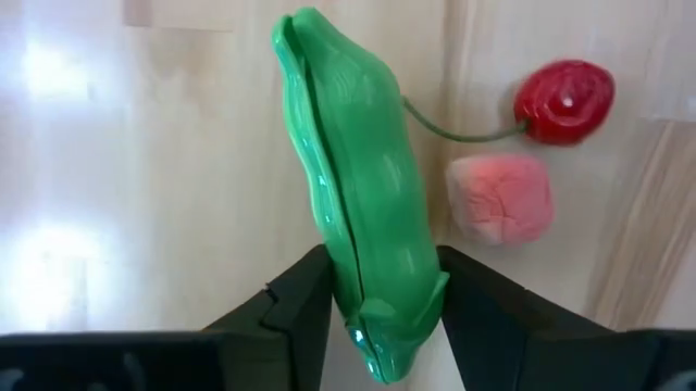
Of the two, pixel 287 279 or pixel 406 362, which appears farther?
pixel 406 362

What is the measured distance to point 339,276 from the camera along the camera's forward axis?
10.2 cm

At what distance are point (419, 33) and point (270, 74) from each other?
62mm

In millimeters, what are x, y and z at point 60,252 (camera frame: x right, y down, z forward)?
(-144, 27, 173)

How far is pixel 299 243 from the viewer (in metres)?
0.15

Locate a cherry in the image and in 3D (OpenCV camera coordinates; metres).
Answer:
[564,100], at (0.063, -0.029, 0.103)

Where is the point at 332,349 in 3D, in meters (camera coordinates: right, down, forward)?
(-0.008, 0.065, 0.151)

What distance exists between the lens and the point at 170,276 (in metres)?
0.16

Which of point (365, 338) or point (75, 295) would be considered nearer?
point (365, 338)

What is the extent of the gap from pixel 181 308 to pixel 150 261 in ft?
0.09

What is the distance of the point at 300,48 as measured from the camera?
9.2 cm

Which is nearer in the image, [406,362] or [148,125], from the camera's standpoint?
[406,362]

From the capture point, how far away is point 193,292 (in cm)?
16.3

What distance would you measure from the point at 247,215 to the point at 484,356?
113 mm

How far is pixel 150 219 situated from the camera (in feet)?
0.54

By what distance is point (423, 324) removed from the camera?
0.323 feet

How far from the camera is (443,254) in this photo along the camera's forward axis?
0.322ft

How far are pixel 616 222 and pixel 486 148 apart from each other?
0.06m

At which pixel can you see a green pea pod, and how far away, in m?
[353, 206], 0.096 m
